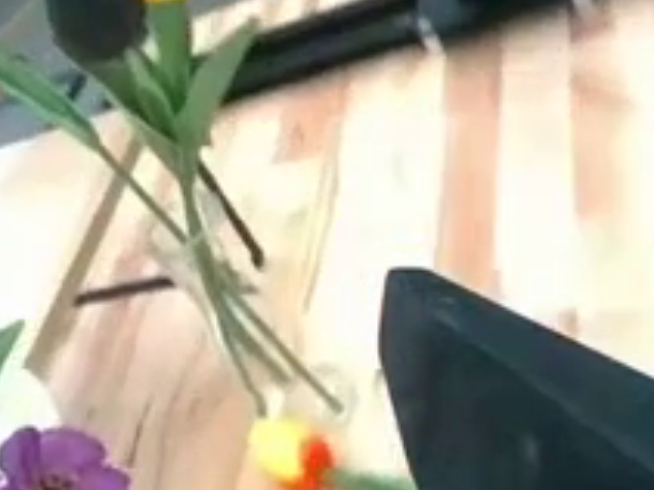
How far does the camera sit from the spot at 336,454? 546 mm
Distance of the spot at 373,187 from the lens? 698 mm
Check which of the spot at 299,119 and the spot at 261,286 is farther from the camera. The spot at 299,119
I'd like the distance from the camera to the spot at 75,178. 569 mm
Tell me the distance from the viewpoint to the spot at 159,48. 386 mm
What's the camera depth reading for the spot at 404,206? 669 mm
